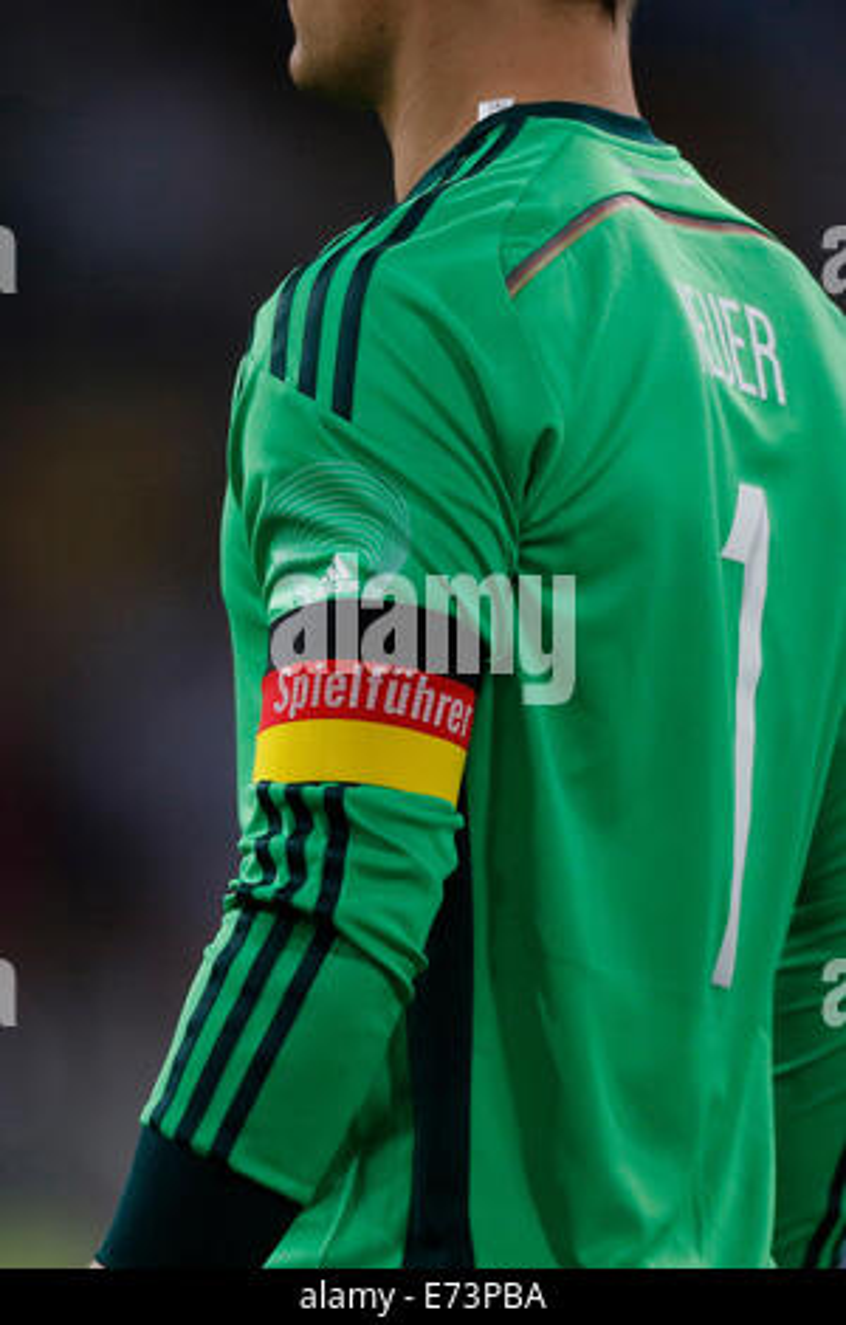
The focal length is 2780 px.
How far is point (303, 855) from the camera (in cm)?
131.2
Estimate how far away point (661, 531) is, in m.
1.397
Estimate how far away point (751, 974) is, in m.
1.454
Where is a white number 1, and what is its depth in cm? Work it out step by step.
Pixel: (748, 692)
Edges: (726, 985), (754, 489)
Apparent size = √((754 − 726)² + (985 − 489)²) = 497 px
Physical size ≈ 26.0 cm
Depth = focal length × physical size / apparent size = 2780 × 26.0 / 497 = 145.4 cm
